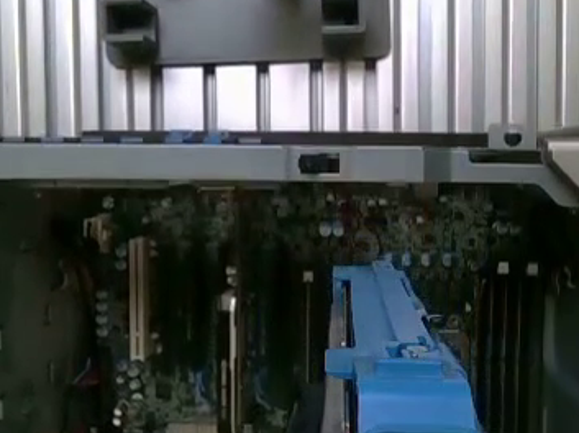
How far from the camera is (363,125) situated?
0.47 m

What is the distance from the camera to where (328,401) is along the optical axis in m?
0.12

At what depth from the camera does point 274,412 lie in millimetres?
470

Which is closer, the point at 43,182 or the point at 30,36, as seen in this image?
the point at 43,182

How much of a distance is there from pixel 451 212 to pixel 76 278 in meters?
0.27

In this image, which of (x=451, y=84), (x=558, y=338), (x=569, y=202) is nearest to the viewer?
(x=569, y=202)

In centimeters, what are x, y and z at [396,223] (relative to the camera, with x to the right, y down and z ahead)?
(7.6, 0.5, 45.3)

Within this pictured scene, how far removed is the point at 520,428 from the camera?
1.504 feet

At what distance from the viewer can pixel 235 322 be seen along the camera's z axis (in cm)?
39.9

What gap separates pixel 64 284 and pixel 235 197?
0.419ft

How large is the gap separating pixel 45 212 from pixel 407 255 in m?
0.24

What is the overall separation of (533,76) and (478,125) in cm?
5.5

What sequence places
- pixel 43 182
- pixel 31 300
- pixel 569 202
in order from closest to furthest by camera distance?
pixel 569 202
pixel 43 182
pixel 31 300

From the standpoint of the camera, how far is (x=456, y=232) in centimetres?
45.2

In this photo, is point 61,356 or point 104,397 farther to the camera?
point 104,397

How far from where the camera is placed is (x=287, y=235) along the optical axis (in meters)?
0.46

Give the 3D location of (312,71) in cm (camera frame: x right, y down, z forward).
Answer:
(1.7, -10.7, 47.0)

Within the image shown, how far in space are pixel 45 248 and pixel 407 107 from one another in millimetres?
265

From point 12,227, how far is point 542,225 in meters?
0.34

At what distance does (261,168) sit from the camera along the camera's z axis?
1.009ft

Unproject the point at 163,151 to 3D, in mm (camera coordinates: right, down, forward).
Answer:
(-60, -31, 310)

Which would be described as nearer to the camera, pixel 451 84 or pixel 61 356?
pixel 61 356

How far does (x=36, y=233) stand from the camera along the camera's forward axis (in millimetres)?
397
